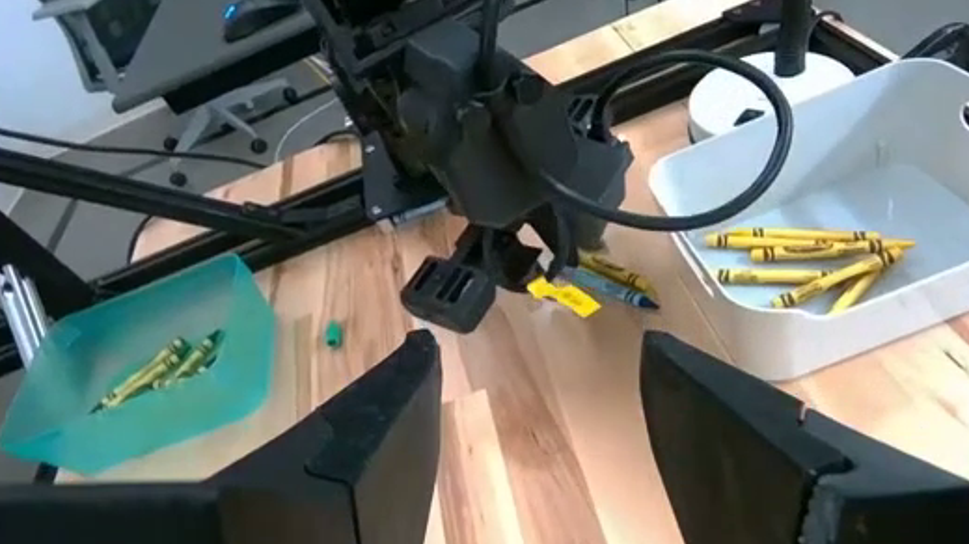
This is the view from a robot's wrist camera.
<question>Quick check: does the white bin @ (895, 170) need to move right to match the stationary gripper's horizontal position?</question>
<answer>no</answer>
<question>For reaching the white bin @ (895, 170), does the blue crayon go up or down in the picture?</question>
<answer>up</answer>
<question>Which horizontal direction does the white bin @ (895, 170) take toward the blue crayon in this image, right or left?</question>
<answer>left</answer>
